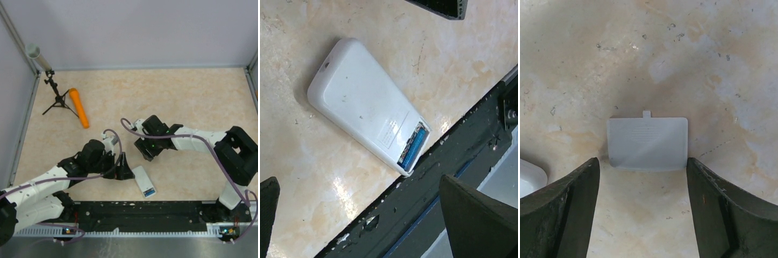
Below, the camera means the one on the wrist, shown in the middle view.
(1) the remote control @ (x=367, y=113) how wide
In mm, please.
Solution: 53
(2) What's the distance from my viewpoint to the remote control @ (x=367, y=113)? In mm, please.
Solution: 196
